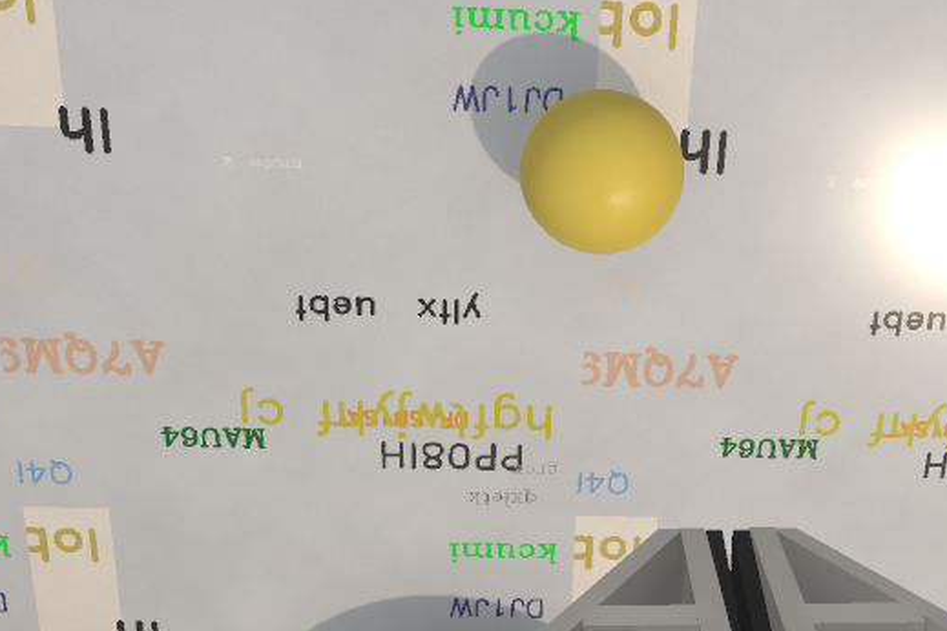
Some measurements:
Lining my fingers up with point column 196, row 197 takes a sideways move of 0.109 metres to the left.
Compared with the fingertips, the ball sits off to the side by 0.006 metres to the left.
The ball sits 0.267 metres from the camera.
